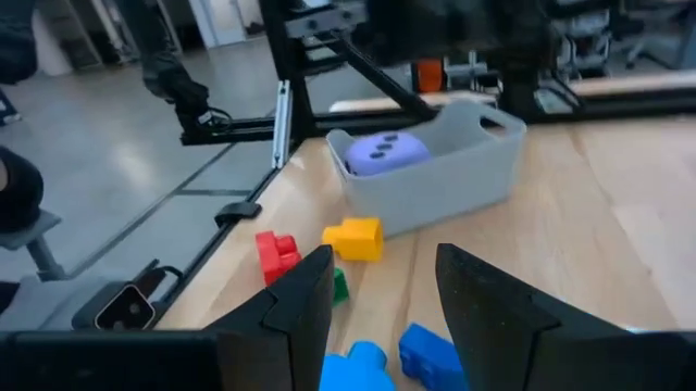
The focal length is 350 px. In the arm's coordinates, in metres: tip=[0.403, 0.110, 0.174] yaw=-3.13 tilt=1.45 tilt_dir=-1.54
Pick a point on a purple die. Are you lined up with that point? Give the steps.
Purple die: pixel (381, 153)
Spot straight below the gripper: below the image
Gap right in the image ~ 0.010 m
Gap up in the image ~ 0.252 m
Image right, in the arm's axes = (cos(yaw), sin(yaw)) = (cos(-3.13), sin(-3.13)) = (-1.000, -0.012)
Image up, in the arm's axes = (-sin(yaw), cos(yaw)) = (0.012, -1.000)
Move = gap right * image right + gap up * image up = 0.010 * (-1.000, -0.012) + 0.252 * (0.012, -1.000) = (-0.007, -0.252) m
New position = tip + move = (0.403, 0.110) + (-0.007, -0.252) = (0.396, -0.142) m
Distance to move = sqrt((-0.007)**2 + (-0.252)**2) = 0.252 m
Lined up (within 0.02 m)? 0.252 >= 0.02, so no
